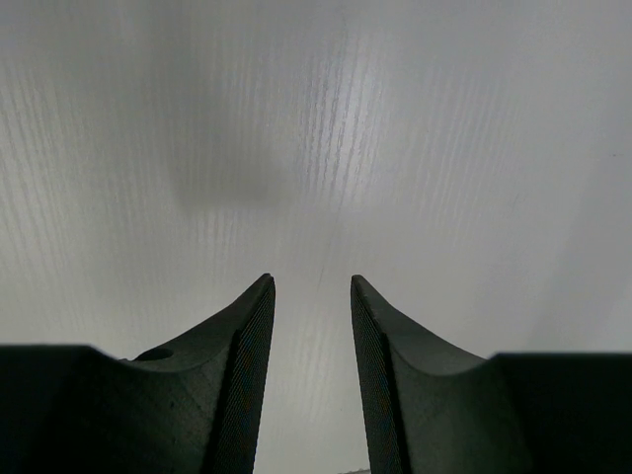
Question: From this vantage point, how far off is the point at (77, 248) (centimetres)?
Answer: 17.0

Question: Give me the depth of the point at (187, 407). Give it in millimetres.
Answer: 55

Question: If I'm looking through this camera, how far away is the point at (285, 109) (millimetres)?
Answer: 163

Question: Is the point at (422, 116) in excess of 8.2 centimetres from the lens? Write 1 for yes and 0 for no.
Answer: 1

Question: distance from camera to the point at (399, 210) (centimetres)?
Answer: 20.1

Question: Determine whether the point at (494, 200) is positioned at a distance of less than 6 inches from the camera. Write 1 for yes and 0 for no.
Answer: 0

